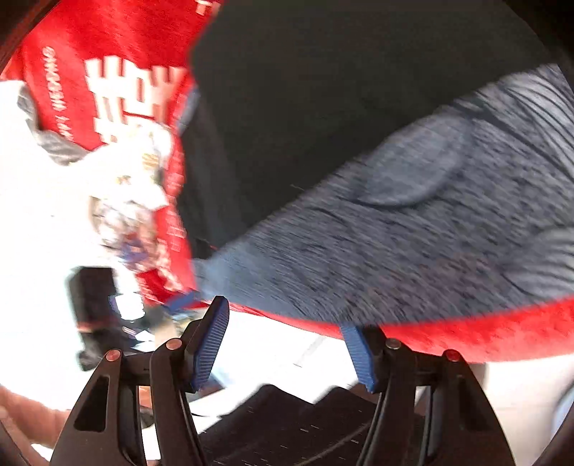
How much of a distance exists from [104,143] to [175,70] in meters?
0.388

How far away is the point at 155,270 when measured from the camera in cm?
86.2

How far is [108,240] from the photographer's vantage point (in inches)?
24.48

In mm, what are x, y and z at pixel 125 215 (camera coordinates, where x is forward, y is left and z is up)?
(629, 551, 96)

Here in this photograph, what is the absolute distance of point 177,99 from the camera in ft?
1.340

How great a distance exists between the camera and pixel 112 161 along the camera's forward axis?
1.608 ft

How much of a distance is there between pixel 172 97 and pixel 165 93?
2.3cm

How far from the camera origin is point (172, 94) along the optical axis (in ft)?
1.299

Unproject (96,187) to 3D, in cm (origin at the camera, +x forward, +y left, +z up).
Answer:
(52.2, 61.5, 18.6)

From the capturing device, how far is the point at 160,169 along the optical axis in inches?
20.06

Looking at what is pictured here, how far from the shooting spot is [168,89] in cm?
37.4

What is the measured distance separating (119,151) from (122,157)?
0.031 meters

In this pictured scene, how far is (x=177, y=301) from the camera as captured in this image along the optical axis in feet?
0.807

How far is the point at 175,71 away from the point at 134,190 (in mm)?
349

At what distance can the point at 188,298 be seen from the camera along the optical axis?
0.818ft

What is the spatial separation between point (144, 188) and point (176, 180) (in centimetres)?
21.4

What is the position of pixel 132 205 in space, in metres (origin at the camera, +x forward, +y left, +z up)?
(0.576, 0.474, 0.118)
